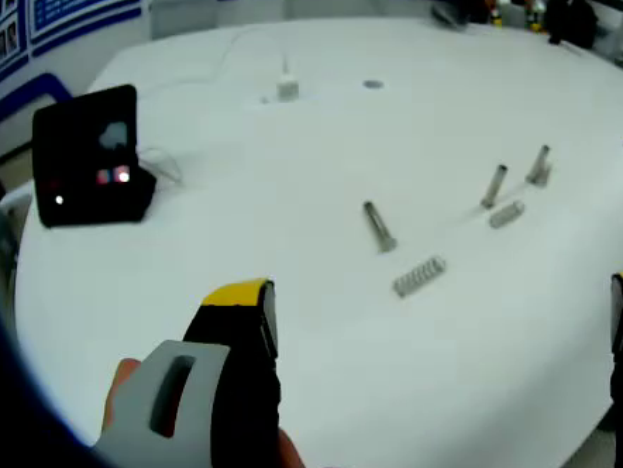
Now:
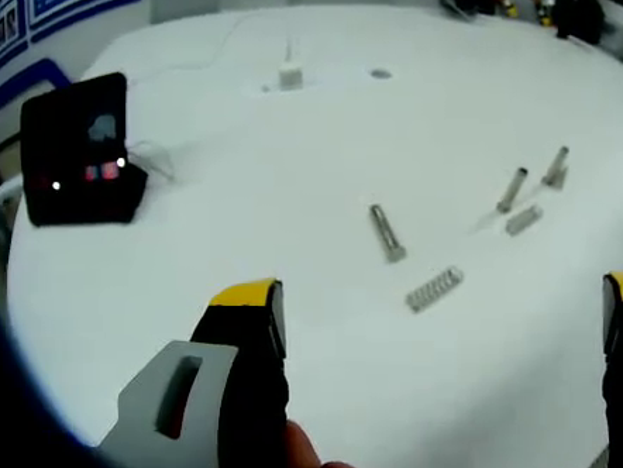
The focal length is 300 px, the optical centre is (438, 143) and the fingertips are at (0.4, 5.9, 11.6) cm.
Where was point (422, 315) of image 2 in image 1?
[407, 300]
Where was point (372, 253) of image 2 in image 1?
[365, 244]
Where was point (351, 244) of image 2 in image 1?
[345, 237]
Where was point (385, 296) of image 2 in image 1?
[375, 284]
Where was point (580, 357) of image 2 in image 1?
[564, 344]
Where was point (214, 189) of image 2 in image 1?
[218, 193]
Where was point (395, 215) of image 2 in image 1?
[387, 211]
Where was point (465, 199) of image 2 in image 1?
[452, 194]
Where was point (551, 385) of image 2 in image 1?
[538, 376]
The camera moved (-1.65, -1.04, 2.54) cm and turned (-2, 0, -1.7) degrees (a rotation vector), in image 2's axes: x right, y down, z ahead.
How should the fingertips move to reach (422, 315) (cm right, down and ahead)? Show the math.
In image 1: (407, 300)
Lens distortion: too large to triangulate
Depth ≈ 20.9 cm
Right of the camera ≈ -1.3 cm
Down from the camera ≈ 13.5 cm
Offset = (right, down, depth) - fingertips = (-1.3, 13.5, 20.9) - (0.4, 5.9, 11.6) = (-1.7, 7.6, 9.3) cm
Between the fingers? no
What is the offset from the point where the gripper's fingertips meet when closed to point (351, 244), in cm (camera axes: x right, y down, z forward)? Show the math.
In image 1: (345, 237)
Lens distortion: small
With the camera's turn undone = (345, 237) rotated by (2, 0, 1.7) degrees = (343, 223)
Shift in y = 223 - 244 = -21 px
Pixels from centre = 223 - 143 = 80 px
Depth = (focal length · move down - pixels from centre · move ahead) / shift = (300 · (-1.04) - 80 · 2.54) / (-21) = (-312 - 203.2) / (-21) = -515.2 / (-21) = 24.5 cm
Right of the camera ≈ -7.7 cm
Down from the camera ≈ 8.9 cm
Offset = (right, down, depth) - fingertips = (-7.7, 8.9, 24.5) - (0.4, 5.9, 11.6) = (-8.1, 3.0, 12.9) cm
Between the fingers? no
